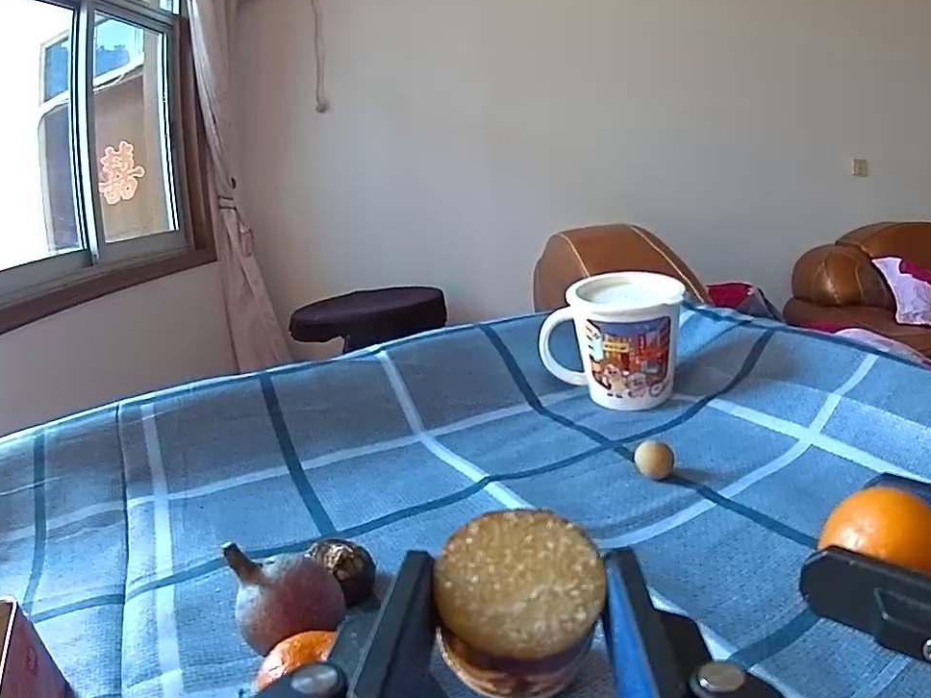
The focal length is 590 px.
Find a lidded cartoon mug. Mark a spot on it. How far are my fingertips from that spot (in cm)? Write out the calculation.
Where the fingertips would meet: at (517, 570), depth: about 13.1 cm
Lidded cartoon mug: at (623, 338), depth: about 45.5 cm
Forward = object depth - fingertip depth = 45.5 - 13.1 = 32.4 cm
Right of the fingertips: about 8.3 cm
Down from the fingertips: about -9.7 cm
Distance = sqrt(forward^2 + right^2 + down^2) = sqrt(32.4^2 + 8.3^2 + (-9.7)^2) = 34.8 cm
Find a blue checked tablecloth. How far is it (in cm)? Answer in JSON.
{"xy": [438, 453], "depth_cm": 43.2}
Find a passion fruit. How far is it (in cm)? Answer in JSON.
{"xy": [289, 596], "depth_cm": 21.7}
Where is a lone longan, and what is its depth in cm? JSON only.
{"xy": [651, 459], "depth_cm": 36.8}
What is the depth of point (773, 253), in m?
2.50
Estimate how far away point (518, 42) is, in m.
2.16
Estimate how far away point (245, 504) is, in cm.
36.6
